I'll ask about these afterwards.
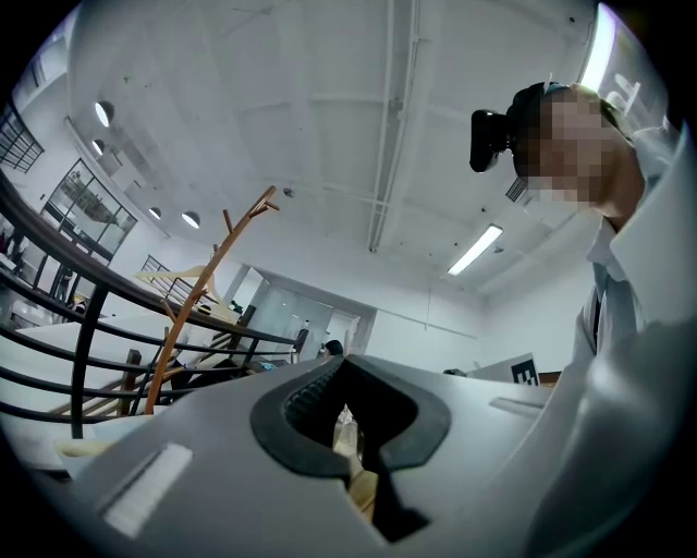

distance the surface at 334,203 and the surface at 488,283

about 370 cm

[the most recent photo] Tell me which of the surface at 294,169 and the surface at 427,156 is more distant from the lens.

the surface at 294,169

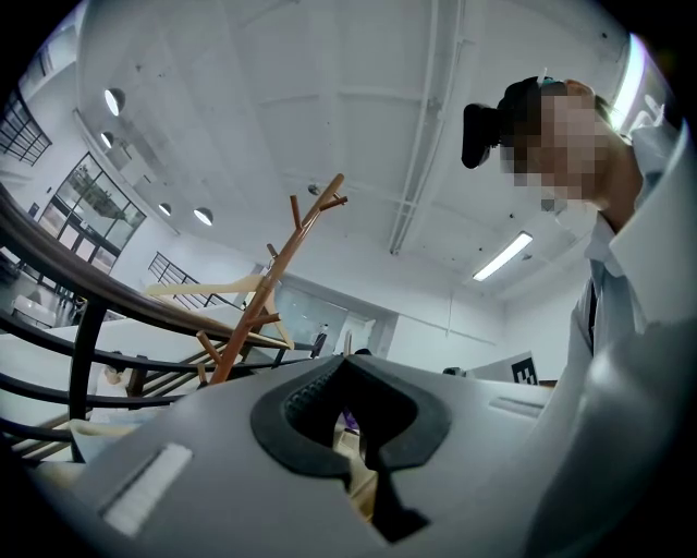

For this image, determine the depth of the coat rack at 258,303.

about 36 cm

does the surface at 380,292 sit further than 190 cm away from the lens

yep

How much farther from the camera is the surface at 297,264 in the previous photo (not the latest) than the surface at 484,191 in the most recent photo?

192 cm

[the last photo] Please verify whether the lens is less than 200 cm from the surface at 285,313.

nope

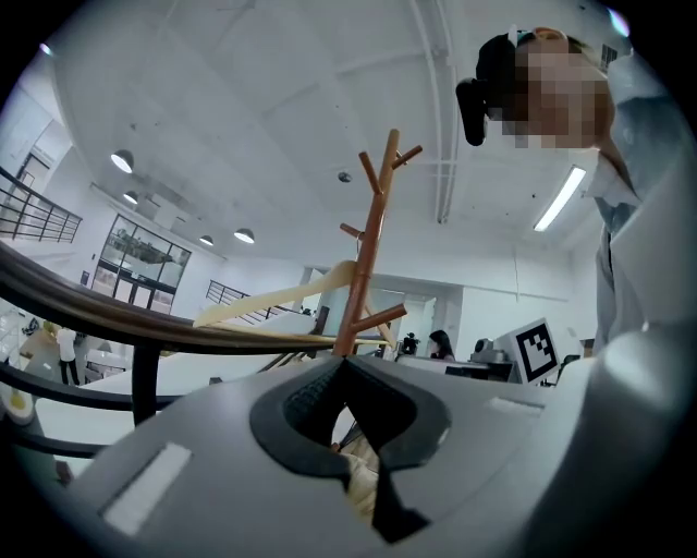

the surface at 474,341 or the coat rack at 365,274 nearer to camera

the coat rack at 365,274

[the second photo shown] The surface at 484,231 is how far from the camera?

about 219 cm

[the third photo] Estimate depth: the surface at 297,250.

about 417 cm

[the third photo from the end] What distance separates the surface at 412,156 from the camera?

about 171 cm

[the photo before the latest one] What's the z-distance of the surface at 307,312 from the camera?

about 413 cm

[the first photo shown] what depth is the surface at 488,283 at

about 293 cm

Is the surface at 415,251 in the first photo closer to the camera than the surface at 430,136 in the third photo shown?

nope

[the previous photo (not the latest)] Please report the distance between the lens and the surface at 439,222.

about 251 cm

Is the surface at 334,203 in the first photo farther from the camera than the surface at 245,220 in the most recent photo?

nope

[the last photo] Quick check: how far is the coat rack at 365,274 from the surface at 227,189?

about 472 cm

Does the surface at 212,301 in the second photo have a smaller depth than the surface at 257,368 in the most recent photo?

nope

